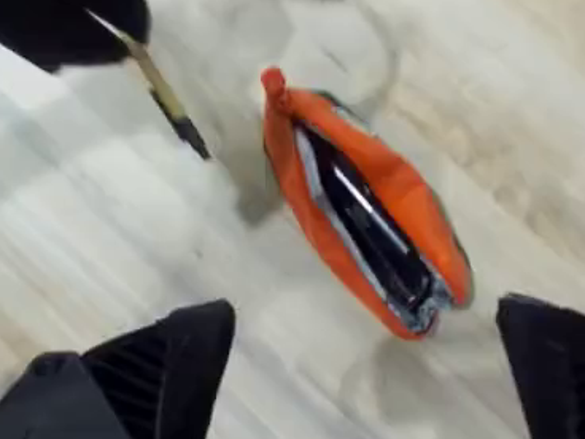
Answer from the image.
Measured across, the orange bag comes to 3.8in.
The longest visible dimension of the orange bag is 9.0in.
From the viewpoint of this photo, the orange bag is 18.1in away.
